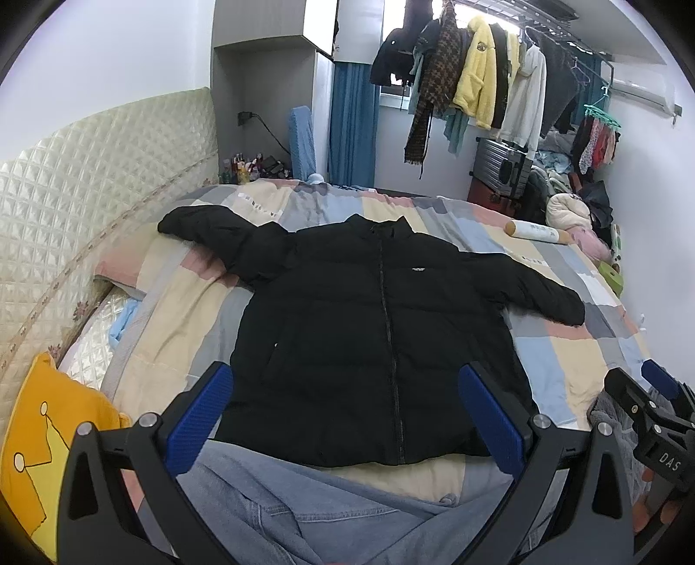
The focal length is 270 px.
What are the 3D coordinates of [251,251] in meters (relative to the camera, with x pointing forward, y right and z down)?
(0.613, -0.223, -0.084)

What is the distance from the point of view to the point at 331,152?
6.939ft

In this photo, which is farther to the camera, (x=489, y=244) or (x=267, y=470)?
(x=489, y=244)

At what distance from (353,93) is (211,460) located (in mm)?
2353

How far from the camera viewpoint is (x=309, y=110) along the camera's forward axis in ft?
4.062

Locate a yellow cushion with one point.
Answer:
(39, 435)

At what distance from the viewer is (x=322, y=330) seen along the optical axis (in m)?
0.487

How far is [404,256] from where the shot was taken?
2.312 feet

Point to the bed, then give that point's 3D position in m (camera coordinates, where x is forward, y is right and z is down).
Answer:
[565,357], at (0.496, 0.572, 0.182)

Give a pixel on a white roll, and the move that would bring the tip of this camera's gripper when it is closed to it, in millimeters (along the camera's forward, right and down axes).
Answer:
(537,231), offset (794, 840, -273)

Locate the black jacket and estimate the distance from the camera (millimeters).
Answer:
(382, 339), 478 millimeters

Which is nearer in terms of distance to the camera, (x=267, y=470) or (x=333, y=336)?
(x=267, y=470)

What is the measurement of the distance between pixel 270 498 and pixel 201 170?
121.8cm

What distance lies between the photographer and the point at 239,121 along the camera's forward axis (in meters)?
1.271

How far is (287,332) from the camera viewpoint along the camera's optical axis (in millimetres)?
484

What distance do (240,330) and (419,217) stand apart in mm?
765

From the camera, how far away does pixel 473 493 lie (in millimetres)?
304

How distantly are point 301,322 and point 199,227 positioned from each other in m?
0.371

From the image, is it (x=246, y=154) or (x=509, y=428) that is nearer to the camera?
(x=509, y=428)

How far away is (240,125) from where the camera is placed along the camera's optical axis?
4.253 feet

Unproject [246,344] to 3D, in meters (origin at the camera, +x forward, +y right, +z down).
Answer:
(0.449, -0.176, 0.105)
